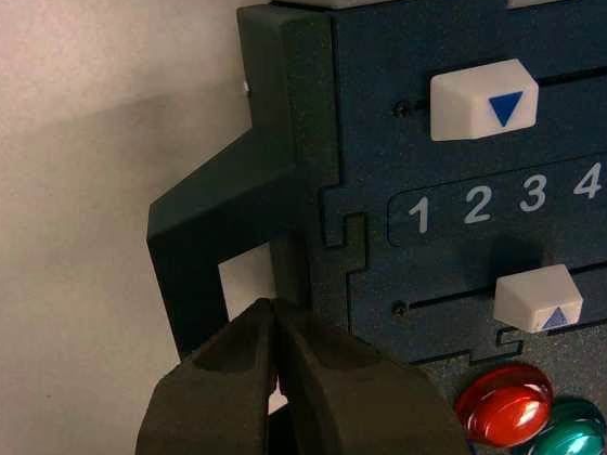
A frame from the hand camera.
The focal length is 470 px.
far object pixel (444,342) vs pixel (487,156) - Pixel (444,342).
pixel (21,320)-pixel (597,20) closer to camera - Pixel (597,20).
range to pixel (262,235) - 10.9 centimetres.
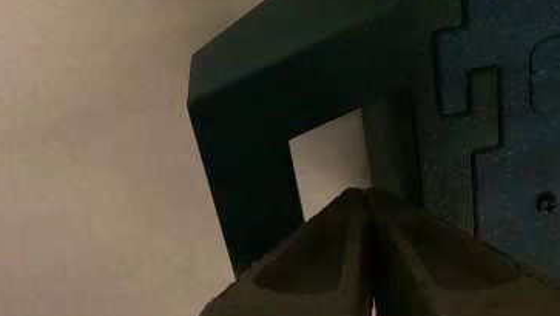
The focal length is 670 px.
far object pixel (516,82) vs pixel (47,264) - Pixel (47,264).
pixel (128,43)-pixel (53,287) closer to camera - Pixel (128,43).
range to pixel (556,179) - 12.0 centimetres.
